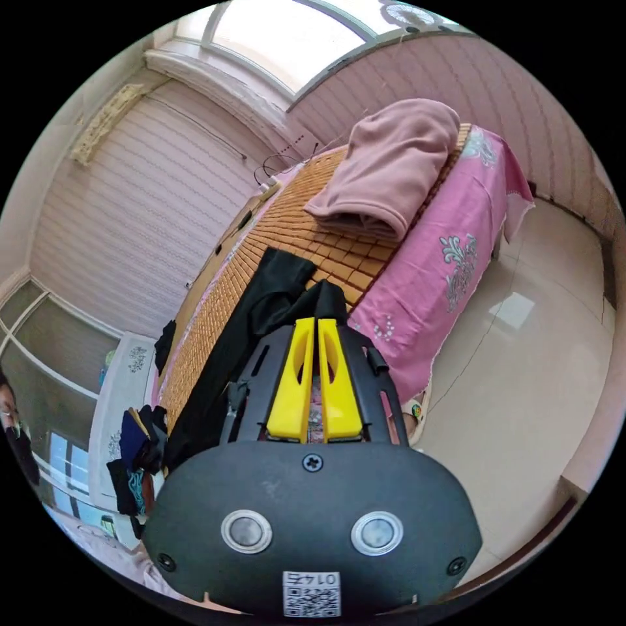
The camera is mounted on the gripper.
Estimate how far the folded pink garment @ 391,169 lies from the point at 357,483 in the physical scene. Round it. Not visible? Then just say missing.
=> 33 centimetres
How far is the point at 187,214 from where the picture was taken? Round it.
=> 136 centimetres
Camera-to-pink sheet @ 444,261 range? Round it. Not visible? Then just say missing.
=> 20 centimetres
